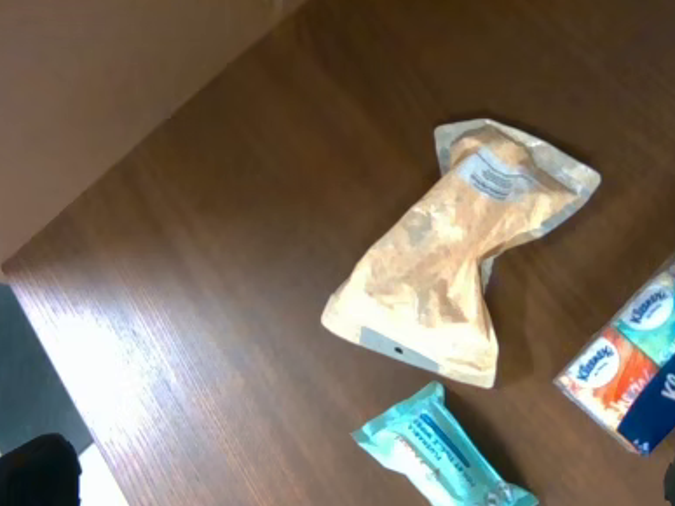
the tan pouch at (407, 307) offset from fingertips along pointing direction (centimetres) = 32
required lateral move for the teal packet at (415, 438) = right
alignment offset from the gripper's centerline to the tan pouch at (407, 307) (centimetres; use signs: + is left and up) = -1, -15
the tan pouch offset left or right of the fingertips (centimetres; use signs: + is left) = -1
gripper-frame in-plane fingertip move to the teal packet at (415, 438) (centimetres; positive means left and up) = -1, -22
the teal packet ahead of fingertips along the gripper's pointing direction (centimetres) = 24
